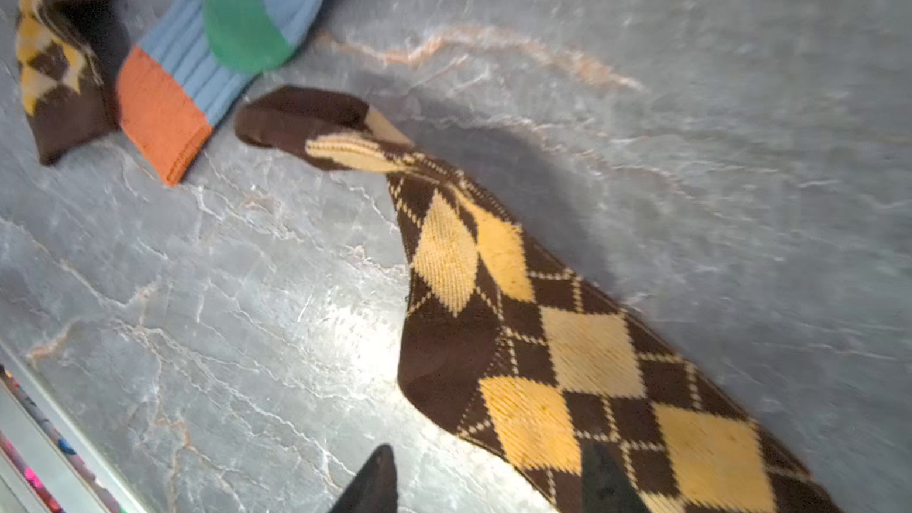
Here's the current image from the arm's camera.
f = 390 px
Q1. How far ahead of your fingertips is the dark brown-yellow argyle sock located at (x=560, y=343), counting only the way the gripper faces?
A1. About 66 millimeters.

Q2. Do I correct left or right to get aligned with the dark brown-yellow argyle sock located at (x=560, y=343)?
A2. Right.

